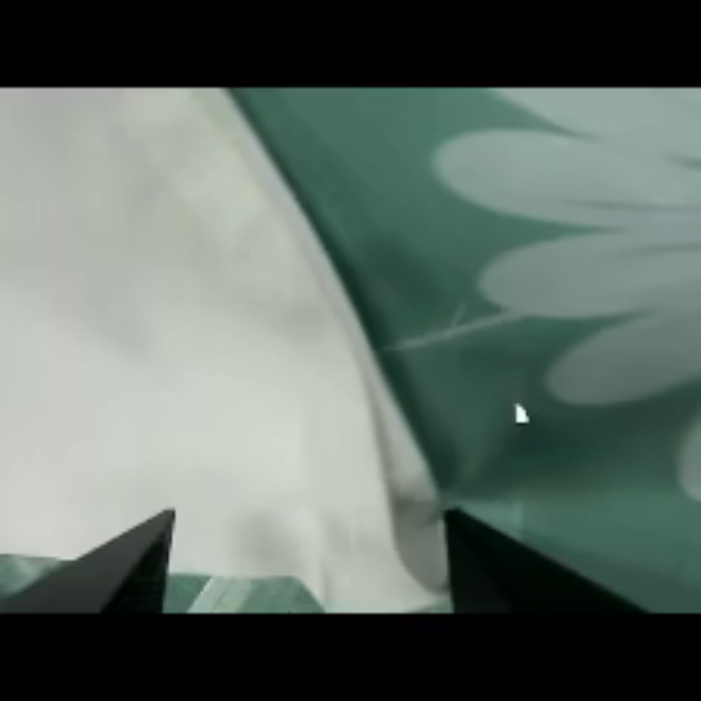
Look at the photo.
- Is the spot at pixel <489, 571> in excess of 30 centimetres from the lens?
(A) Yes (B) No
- (B) No
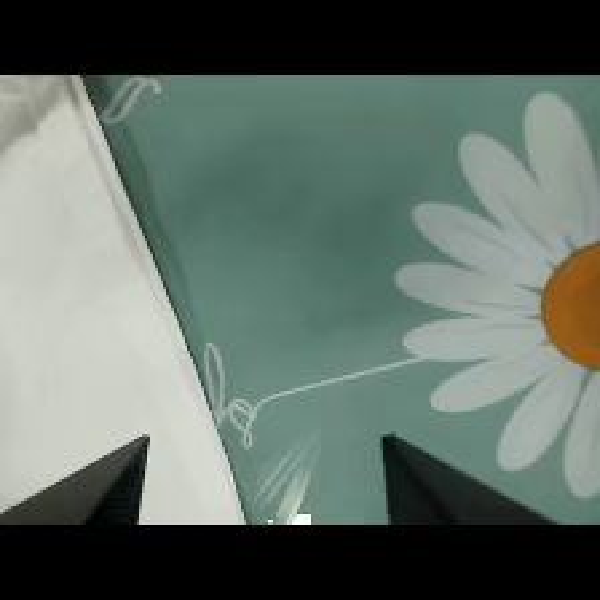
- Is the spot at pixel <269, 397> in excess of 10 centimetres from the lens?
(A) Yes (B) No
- (A) Yes
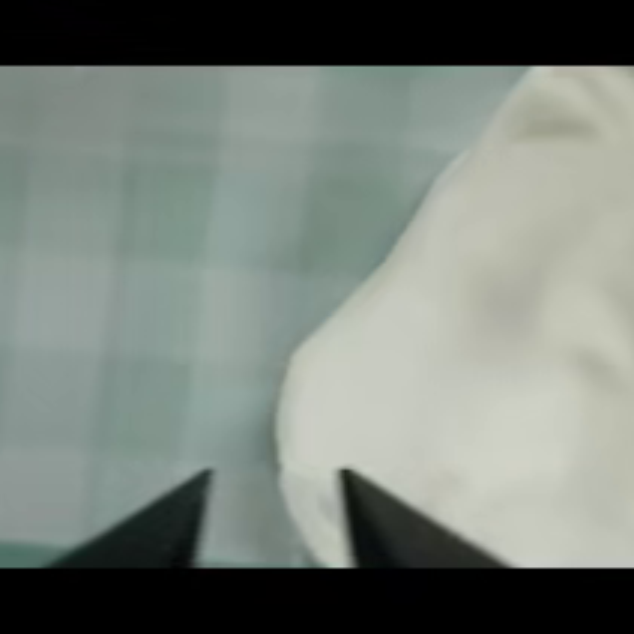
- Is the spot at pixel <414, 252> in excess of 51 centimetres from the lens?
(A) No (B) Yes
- (A) No
